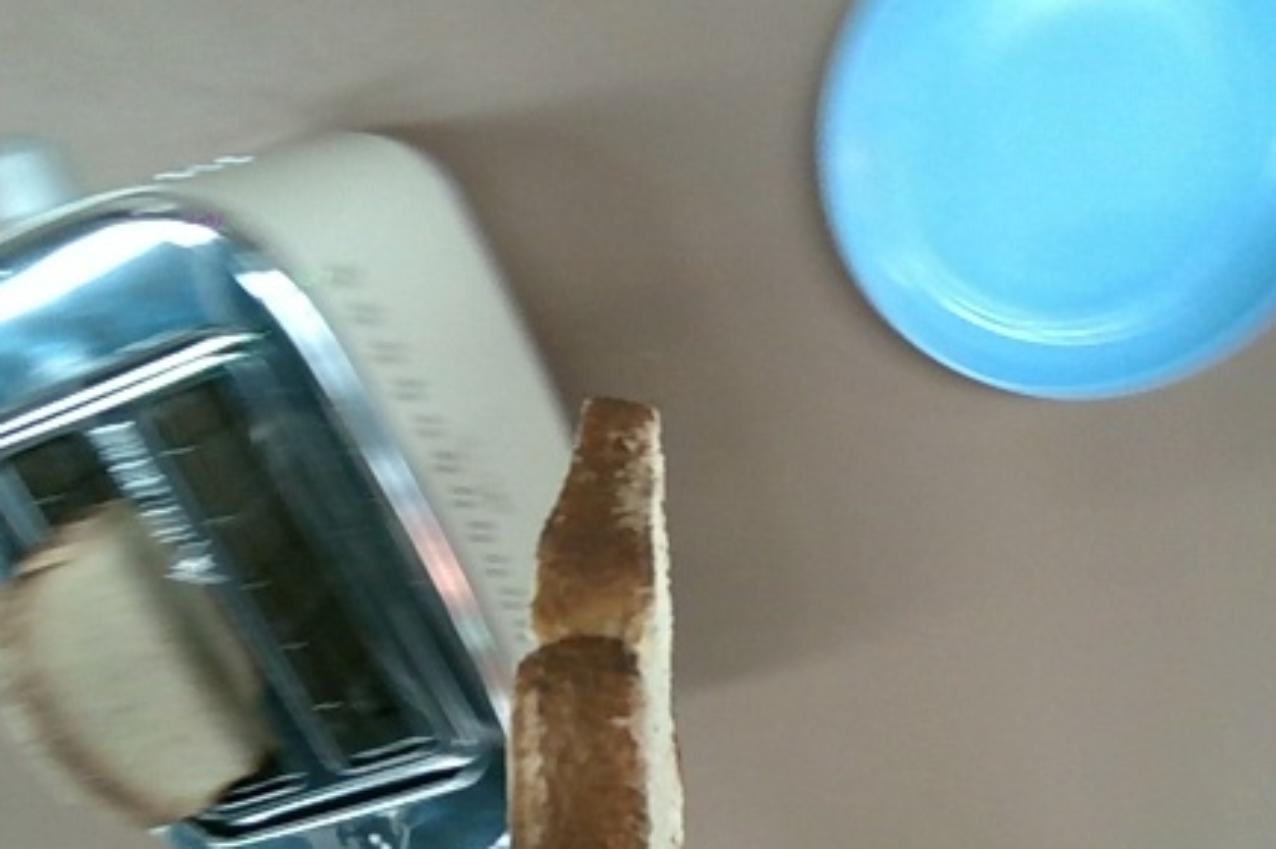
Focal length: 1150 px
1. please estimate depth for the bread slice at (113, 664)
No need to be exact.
35 cm.
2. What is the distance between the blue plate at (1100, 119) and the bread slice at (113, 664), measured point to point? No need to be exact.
40 cm.
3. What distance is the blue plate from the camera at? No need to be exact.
44 cm.
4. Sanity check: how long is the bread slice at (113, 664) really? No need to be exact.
10 cm.
